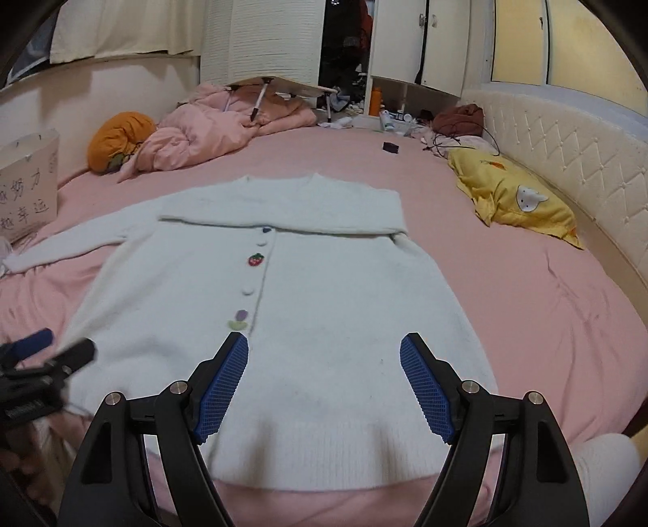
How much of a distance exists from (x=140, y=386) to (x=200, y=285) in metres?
0.142

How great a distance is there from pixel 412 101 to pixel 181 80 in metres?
1.702

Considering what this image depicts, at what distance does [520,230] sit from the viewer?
0.485 metres

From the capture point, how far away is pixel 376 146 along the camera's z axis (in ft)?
3.228

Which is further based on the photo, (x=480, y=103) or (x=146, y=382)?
(x=480, y=103)

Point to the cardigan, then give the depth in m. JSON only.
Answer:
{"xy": [344, 303], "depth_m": 0.270}

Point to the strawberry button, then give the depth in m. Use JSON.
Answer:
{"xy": [256, 259], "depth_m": 0.316}

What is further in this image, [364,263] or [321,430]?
[364,263]

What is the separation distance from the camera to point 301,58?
120.6cm

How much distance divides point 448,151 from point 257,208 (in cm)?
94.4

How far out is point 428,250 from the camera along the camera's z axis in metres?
0.383

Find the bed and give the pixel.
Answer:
[546,303]

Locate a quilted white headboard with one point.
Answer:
(568, 154)

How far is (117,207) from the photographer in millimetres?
448

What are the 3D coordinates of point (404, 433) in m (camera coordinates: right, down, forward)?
(0.065, 0.127, 0.160)

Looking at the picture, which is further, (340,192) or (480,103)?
(480,103)

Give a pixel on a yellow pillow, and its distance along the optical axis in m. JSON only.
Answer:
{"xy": [514, 198], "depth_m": 0.471}

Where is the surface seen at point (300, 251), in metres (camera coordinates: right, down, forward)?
(-0.030, -0.028, 0.341)

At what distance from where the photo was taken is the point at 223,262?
0.313 m

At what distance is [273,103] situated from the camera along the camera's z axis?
41.83 inches

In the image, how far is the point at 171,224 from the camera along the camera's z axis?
1.240ft

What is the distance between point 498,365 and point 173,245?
46.7cm
